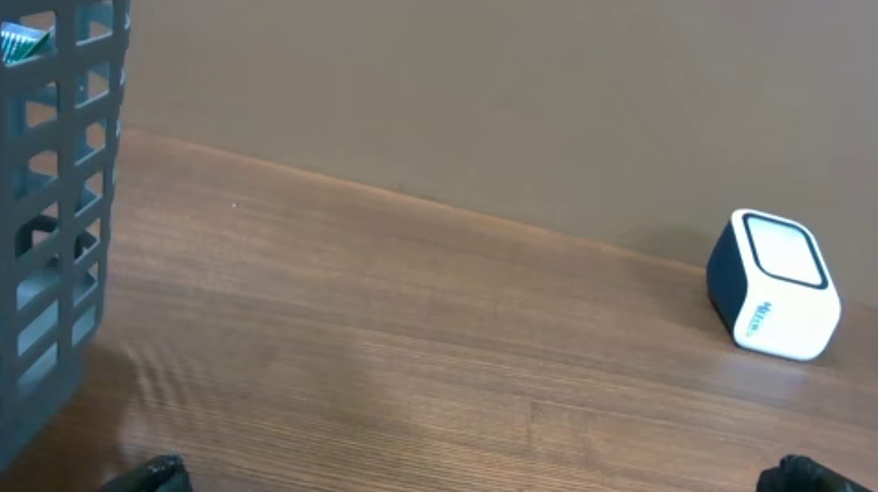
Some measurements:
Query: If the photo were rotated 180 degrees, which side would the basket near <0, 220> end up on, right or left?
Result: right
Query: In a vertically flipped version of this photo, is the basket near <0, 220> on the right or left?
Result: left
